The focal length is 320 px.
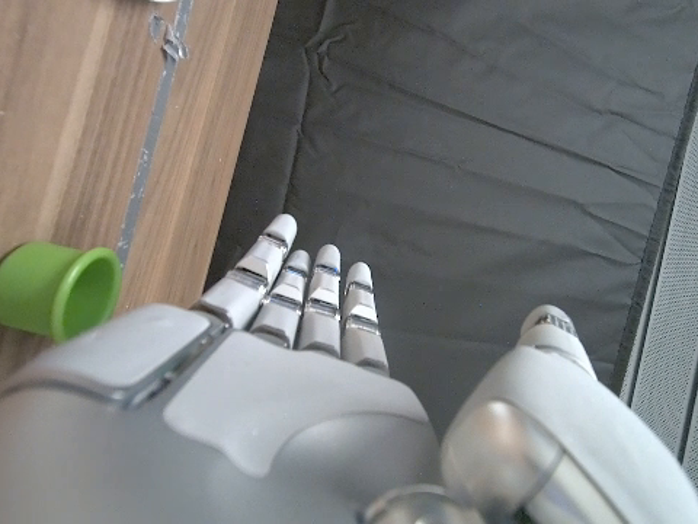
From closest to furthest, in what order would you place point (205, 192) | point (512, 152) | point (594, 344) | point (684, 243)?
point (205, 192)
point (512, 152)
point (594, 344)
point (684, 243)

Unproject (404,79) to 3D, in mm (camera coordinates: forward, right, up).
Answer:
(560, 98, 288)

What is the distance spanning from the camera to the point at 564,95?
0.610 m

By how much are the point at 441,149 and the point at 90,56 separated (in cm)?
50.2

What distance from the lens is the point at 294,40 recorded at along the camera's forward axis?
0.529 m

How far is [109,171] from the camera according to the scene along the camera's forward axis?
219mm

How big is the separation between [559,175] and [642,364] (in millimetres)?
1078

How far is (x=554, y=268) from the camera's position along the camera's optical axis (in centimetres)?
62.2

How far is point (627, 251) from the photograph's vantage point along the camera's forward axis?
650mm

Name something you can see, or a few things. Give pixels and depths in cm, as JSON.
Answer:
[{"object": "green bottle cap", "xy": [54, 290], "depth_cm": 15.2}]

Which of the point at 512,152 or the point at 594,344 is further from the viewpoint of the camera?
the point at 594,344

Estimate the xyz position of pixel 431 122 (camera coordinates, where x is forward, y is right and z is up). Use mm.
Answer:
(569, 146, 225)

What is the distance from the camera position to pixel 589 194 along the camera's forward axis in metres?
0.627

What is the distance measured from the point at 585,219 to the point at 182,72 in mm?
707

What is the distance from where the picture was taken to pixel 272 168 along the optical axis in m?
0.529

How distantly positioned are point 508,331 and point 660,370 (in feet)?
3.406

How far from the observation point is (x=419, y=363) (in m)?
0.583

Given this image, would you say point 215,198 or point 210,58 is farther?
point 215,198
